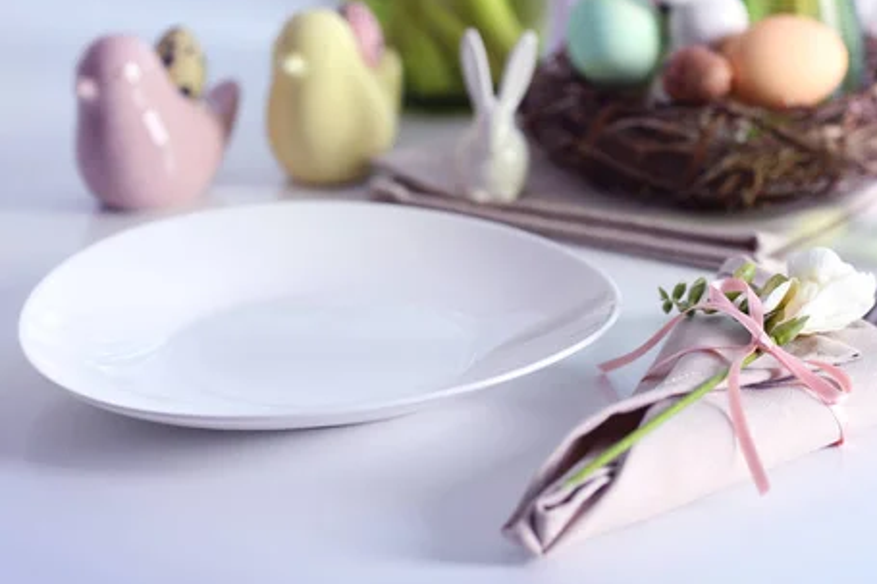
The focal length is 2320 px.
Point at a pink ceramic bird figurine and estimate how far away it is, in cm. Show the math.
Pixel: (145, 128)
Endpoints: (87, 49), (197, 195)
Span in the image = √((197 − 87)² + (195 − 49)²) = 183 px
True span ≈ 9.2 cm
Depth = focal length × true span / span in the image = 2320 × 9.2 / 183 = 116.6 cm
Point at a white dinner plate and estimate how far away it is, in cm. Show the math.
Pixel: (309, 317)
Endpoints: (20, 328), (615, 299)
Span in the image = √((615 − 20)² + (328 − 299)²) = 596 px
True span ≈ 26.4 cm
Depth = focal length × true span / span in the image = 2320 × 26.4 / 596 = 102.8 cm
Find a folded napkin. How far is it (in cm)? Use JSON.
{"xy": [613, 212], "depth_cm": 114.7}
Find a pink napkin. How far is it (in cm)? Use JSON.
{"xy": [710, 428], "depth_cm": 87.6}
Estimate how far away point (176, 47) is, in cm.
119.9
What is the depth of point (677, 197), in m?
1.144
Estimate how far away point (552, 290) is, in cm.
102.9
